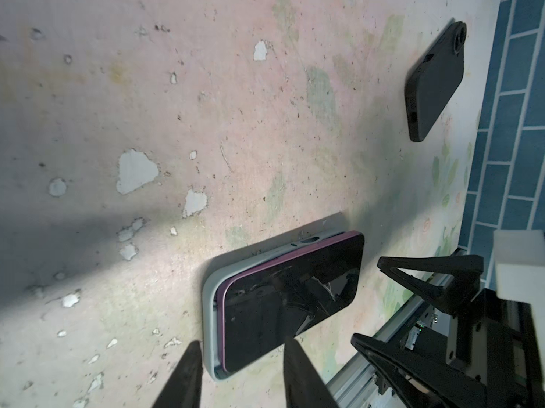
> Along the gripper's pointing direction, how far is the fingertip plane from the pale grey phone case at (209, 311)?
About 45 millimeters along the axis.
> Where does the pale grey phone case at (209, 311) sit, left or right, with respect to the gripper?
Hmm, left.
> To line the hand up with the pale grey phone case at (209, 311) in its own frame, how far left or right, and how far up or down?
The gripper should go 18 millimeters to the left and 30 millimeters down.
